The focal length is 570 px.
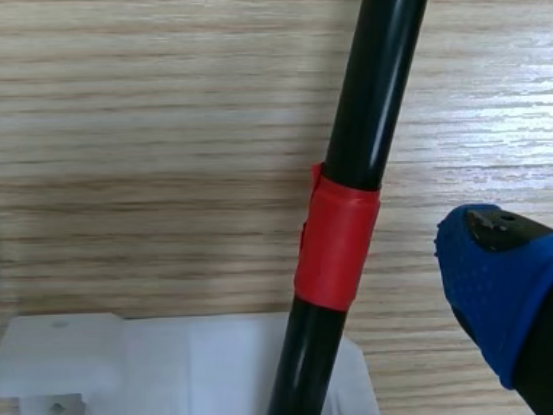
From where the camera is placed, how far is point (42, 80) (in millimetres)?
122

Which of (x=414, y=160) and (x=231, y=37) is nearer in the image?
(x=231, y=37)

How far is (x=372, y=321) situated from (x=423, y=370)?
0.088ft

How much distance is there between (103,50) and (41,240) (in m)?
0.05

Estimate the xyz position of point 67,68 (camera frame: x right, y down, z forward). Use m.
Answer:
(-0.046, -0.030, 0.122)

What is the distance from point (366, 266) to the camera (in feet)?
0.52

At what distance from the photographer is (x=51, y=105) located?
0.12m

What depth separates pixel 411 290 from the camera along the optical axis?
0.16 metres

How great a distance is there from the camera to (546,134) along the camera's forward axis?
0.497 ft

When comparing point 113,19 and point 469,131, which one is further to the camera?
point 469,131

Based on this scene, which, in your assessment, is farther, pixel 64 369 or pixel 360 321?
pixel 360 321

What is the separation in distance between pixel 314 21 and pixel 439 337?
10.0cm

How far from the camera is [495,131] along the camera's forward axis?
5.84 inches

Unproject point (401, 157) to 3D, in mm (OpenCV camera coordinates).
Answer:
(32, -13, 146)

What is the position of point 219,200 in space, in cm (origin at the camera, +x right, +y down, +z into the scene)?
(-1.4, -0.2, 14.1)

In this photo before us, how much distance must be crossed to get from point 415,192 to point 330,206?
0.181ft

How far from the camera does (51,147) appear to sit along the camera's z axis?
0.421 feet

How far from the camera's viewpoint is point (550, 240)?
0.291 feet

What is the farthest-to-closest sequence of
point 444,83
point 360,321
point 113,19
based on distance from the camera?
point 360,321 → point 444,83 → point 113,19

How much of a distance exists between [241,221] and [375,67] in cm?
6.1

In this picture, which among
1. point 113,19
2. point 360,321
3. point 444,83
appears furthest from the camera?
point 360,321

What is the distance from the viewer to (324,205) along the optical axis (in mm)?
103
